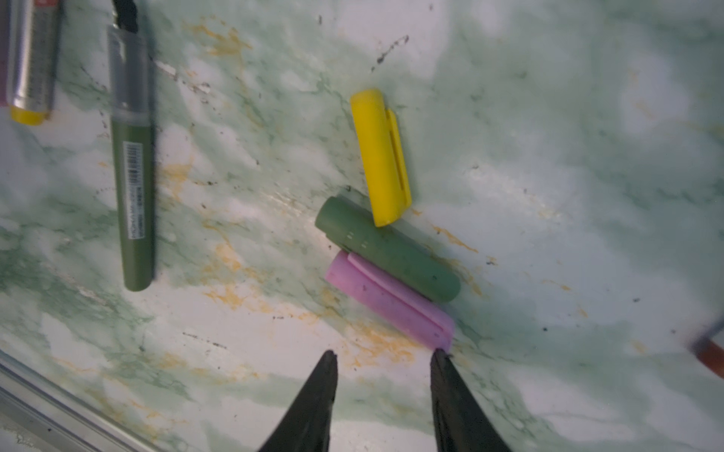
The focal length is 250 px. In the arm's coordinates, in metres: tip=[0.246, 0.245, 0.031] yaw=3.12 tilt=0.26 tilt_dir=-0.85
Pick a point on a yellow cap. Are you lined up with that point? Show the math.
Yellow cap: pixel (382, 156)
Spot straight below the gripper: (387, 324)
Error right in the image ≈ -0.001 m
Error up in the image ≈ 0.070 m
Image right, in the arm's axes = (cos(yaw), sin(yaw)) = (cos(3.12), sin(3.12)) = (-1.000, 0.022)
Image up, in the arm's axes = (-sin(yaw), cos(yaw)) = (-0.022, -1.000)
Move = error right × image right + error up × image up = -0.001 × (-1.000, 0.022) + 0.070 × (-0.022, -1.000) = (-0.001, -0.070) m
New position = tip + move = (0.246, 0.245) + (-0.001, -0.070) = (0.245, 0.175) m
Distance to move = √((-0.001)² + (-0.070)²) = 0.070 m
Lined up (within 0.02 m)? 0.070 ≥ 0.02, so no
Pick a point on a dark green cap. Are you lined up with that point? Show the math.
Dark green cap: pixel (385, 251)
Spot straight below the gripper: (387, 324)
Error right in the image ≈ 0.001 m
Error up in the image ≈ 0.039 m
Image right, in the arm's axes = (cos(yaw), sin(yaw)) = (cos(3.12), sin(3.12)) = (-1.000, 0.022)
Image up, in the arm's axes = (-sin(yaw), cos(yaw)) = (-0.022, -1.000)
Move = error right × image right + error up × image up = 0.001 × (-1.000, 0.022) + 0.039 × (-0.022, -1.000) = (-0.002, -0.039) m
New position = tip + move = (0.246, 0.245) + (-0.002, -0.039) = (0.244, 0.206) m
Distance to move = √((-0.002)² + (-0.039)²) = 0.039 m
Lined up (within 0.02 m)? 0.039 ≥ 0.02, so no
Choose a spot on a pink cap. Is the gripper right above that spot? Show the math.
Pink cap: pixel (389, 303)
Spot straight below the gripper: (387, 324)
Error right in the image ≈ 0.003 m
Error up in the image ≈ 0.018 m
Image right, in the arm's axes = (cos(yaw), sin(yaw)) = (cos(3.12), sin(3.12)) = (-1.000, 0.022)
Image up, in the arm's axes = (-sin(yaw), cos(yaw)) = (-0.022, -1.000)
Move = error right × image right + error up × image up = 0.003 × (-1.000, 0.022) + 0.018 × (-0.022, -1.000) = (-0.003, -0.018) m
New position = tip + move = (0.246, 0.245) + (-0.003, -0.018) = (0.243, 0.227) m
Distance to move = √((-0.003)² + (-0.018)²) = 0.018 m
Lined up (within 0.02 m)? 0.018 < 0.02, so yes
